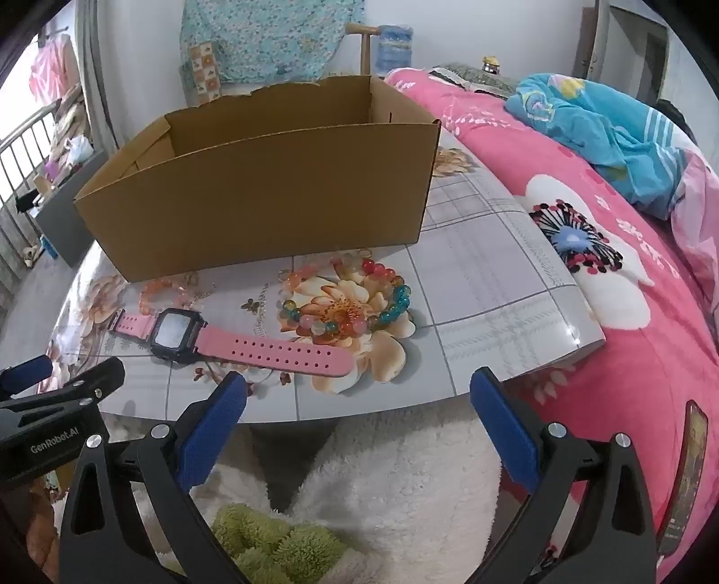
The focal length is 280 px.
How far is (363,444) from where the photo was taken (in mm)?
206

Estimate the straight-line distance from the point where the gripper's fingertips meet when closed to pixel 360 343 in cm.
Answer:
5.6

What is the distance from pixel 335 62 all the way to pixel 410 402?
218.9cm

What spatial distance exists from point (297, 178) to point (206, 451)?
170 millimetres

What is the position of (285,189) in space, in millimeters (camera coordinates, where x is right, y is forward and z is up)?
(-51, 183, 77)

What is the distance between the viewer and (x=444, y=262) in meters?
0.22

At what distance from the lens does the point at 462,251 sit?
0.739 feet

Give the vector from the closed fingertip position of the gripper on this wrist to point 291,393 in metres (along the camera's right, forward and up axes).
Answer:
(-0.042, 0.035, -0.024)

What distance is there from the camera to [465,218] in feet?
0.81

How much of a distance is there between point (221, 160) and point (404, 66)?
198.7 centimetres

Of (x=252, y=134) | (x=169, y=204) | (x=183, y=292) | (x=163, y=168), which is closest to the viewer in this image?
(x=163, y=168)

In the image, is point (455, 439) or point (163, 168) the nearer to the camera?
point (163, 168)

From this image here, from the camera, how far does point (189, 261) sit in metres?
0.22

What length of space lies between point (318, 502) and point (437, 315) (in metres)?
0.19

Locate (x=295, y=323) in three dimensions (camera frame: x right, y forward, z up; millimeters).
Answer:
(-44, 194, -19)

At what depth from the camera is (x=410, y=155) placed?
0.17 metres

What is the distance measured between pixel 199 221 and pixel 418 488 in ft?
0.86

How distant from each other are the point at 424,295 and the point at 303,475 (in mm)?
211

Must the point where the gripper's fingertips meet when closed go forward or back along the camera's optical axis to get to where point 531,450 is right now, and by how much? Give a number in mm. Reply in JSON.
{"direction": "back", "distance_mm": 71}

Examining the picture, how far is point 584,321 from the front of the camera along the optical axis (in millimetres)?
162

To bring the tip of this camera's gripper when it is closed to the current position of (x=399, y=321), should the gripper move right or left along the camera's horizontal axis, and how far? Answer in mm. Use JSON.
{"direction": "right", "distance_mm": 30}

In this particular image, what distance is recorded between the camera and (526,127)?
0.44 m

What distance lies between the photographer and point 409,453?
183 millimetres

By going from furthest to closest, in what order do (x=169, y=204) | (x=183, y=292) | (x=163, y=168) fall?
(x=183, y=292), (x=169, y=204), (x=163, y=168)

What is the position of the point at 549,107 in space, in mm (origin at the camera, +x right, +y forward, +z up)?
(451, 409, 443)

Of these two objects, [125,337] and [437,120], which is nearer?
[437,120]

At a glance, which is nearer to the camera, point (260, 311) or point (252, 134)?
point (260, 311)
